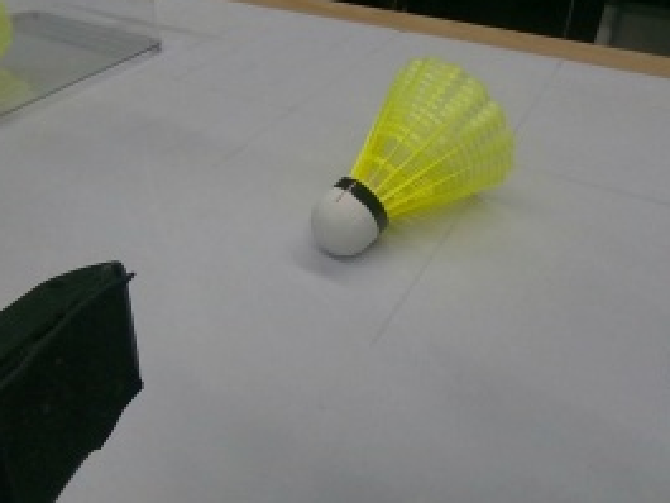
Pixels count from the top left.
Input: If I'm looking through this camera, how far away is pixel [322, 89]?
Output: 0.335 m
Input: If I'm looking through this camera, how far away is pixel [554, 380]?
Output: 0.173 m
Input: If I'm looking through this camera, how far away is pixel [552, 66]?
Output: 0.362 m
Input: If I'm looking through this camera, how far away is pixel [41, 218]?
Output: 0.241 m
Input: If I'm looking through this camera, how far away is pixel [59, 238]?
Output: 0.230 m
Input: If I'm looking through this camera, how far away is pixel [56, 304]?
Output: 0.074 m
